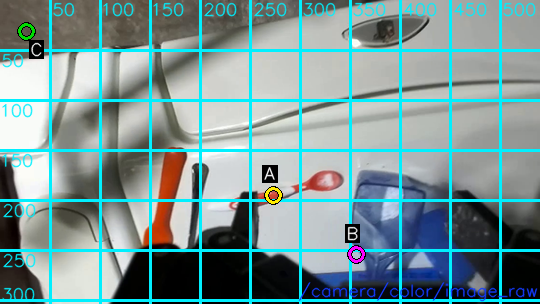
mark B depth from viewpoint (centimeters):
43
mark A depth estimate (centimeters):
42
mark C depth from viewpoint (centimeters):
150
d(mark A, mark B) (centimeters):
13
